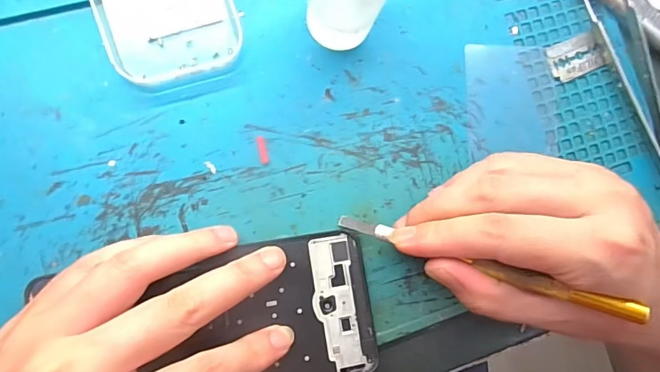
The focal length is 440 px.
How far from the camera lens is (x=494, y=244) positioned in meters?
0.180

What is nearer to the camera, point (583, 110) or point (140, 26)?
point (140, 26)

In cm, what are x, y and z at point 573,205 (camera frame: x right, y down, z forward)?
(10.0, 0.8, 18.0)

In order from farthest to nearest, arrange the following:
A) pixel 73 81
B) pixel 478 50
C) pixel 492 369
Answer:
pixel 492 369, pixel 478 50, pixel 73 81

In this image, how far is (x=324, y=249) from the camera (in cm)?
22.3

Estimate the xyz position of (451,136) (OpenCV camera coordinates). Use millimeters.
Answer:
(67, -27, 245)

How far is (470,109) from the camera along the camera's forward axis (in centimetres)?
24.8

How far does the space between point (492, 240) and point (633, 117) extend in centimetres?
15.1

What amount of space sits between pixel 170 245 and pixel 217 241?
2.3cm

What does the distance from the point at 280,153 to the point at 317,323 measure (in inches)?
3.48

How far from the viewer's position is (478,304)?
0.630ft

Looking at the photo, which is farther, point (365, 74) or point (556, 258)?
point (365, 74)

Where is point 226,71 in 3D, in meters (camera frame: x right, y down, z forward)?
(-0.054, -0.059, 0.229)

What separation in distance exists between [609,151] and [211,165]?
0.228 m

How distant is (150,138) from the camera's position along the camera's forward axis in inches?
8.66

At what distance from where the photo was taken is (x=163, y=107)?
8.77 inches

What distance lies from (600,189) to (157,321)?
0.187 m

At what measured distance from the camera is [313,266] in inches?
8.69

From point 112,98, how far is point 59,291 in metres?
0.097

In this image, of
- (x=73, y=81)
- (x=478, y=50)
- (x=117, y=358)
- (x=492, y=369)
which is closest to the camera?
(x=117, y=358)

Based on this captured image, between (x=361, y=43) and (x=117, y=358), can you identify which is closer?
(x=117, y=358)

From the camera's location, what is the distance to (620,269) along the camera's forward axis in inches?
6.57

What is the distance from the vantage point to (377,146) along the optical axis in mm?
238
